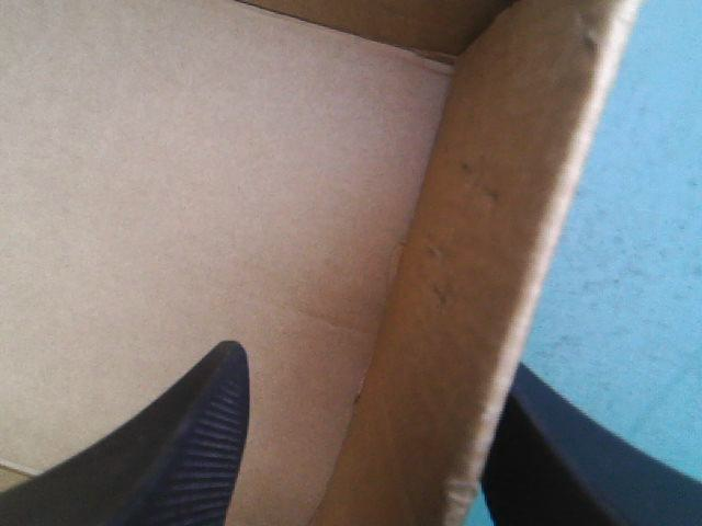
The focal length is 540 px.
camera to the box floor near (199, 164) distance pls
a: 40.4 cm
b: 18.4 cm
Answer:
b: 18.4 cm
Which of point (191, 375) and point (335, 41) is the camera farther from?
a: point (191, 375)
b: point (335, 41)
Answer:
b: point (335, 41)
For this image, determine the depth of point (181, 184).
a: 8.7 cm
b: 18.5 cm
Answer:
b: 18.5 cm
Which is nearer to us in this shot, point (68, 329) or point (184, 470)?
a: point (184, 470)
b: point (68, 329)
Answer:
a: point (184, 470)
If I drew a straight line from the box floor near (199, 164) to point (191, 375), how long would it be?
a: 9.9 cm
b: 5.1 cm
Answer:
a: 9.9 cm
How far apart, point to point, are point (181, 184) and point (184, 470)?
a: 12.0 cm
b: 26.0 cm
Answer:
a: 12.0 cm
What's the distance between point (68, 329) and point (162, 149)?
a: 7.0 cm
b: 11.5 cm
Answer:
a: 7.0 cm
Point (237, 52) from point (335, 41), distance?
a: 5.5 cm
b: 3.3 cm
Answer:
b: 3.3 cm
